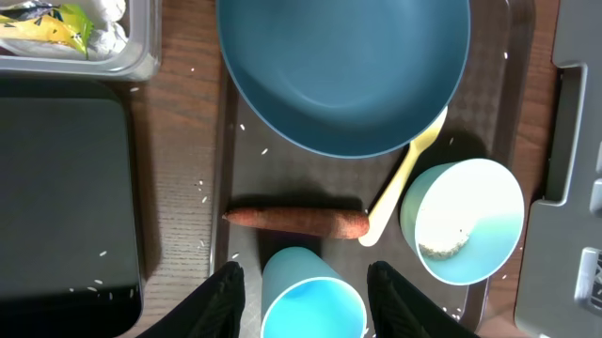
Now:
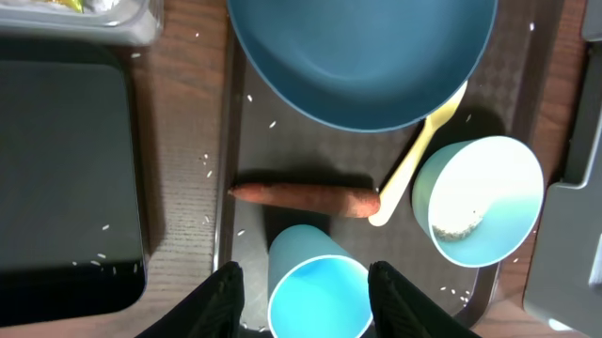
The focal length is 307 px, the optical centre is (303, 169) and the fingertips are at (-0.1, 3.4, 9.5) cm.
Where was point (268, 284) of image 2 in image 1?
[262, 306]
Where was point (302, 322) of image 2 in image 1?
out of view
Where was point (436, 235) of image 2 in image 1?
[425, 254]
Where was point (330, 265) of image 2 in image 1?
[322, 286]
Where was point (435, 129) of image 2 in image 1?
[419, 152]
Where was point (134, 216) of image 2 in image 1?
[130, 241]
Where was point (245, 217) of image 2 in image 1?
[239, 240]
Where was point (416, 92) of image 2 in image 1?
[399, 118]
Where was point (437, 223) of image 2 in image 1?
[425, 243]
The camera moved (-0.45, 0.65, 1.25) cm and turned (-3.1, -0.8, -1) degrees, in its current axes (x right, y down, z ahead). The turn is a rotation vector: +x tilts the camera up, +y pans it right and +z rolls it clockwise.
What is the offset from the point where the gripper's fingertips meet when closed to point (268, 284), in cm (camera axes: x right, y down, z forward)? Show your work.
Match in image 1: (262, 306)
Lens distortion: small
Corrected for the turn = (262, 306) rotated by (3.1, 0.8, 1) degrees = (265, 286)
Disparity in x = 265 - 268 = -3 px, too small to triangulate
Estimated depth ≈ 22.8 cm
Right of the camera = (x - centre x) · depth / focal length = (268 - 303) · 22.8 / 307 = -2.6 cm
Down from the camera = (y - centre y) · depth / focal length = (284 - 169) · 22.8 / 307 = 8.5 cm
Offset = (right, down, depth) - fingertips = (-2.6, 8.5, 22.8) - (-0.1, 3.4, 9.5) = (-2.5, 5.1, 13.3) cm
Is that point where the fingertips would close? no
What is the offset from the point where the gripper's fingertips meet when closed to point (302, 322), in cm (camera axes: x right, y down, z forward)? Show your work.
Match in image 1: out of view, so can't triangulate
Estimated depth ≈ 22.6 cm
Right of the camera = (x - centre x) · depth / focal length = (302 - 303) · 22.6 / 307 = -0.1 cm
Down from the camera = (y - centre y) · depth / focal length = (322 - 169) · 22.6 / 307 = 11.3 cm
Offset = (right, down, depth) - fingertips = (-0.1, 11.3, 22.6) - (-0.1, 3.4, 9.5) = (0.0, 7.9, 13.1) cm
Is that point where the fingertips would close? no
